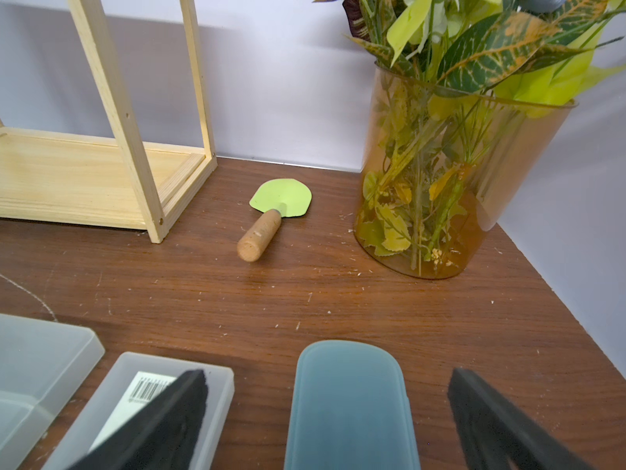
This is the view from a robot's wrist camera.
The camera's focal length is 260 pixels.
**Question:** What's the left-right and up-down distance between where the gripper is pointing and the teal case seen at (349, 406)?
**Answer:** Right by 2 cm; down by 8 cm.

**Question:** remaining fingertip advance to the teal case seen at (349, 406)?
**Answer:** About 4 cm.

